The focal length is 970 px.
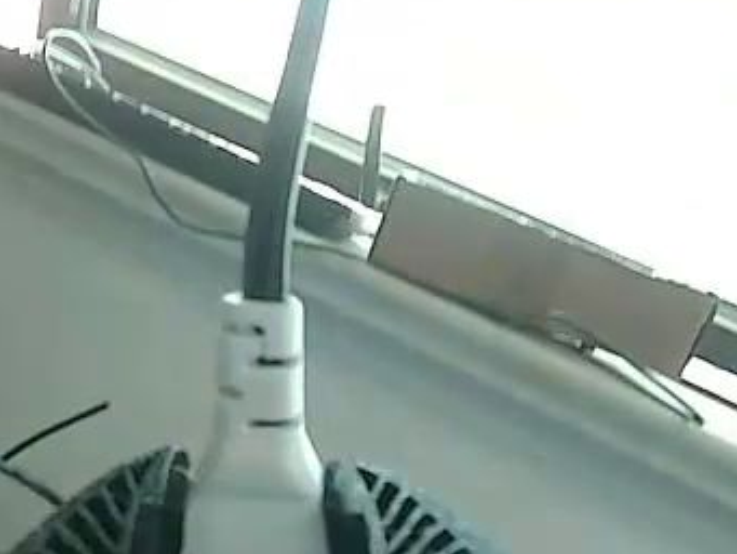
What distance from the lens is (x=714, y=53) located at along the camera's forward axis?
2.524 feet

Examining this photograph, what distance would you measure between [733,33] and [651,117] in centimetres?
8.5

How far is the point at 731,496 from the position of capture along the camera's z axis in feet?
1.68

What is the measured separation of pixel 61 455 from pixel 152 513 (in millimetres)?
591

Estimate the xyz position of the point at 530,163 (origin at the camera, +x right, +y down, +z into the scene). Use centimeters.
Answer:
(13.4, -9.4, 81.6)

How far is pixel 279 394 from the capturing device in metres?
0.12

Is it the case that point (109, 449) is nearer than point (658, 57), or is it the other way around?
point (109, 449)

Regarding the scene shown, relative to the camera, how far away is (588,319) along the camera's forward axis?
1.964 feet

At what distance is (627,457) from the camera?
20.85 inches

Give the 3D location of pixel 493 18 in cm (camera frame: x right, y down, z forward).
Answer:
(10.5, -21.6, 82.1)

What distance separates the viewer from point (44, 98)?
2.246 ft

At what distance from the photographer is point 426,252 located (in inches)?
23.77

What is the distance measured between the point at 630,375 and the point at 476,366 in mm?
90

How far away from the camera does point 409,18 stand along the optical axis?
84.4 centimetres

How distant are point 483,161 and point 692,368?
0.844ft

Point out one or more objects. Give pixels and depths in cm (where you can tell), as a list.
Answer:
- black cord (301,44)
- white two-prong plug (256,518): 12.1 cm

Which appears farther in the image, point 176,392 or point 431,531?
point 176,392

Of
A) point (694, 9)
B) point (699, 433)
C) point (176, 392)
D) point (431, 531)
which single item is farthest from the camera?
point (694, 9)
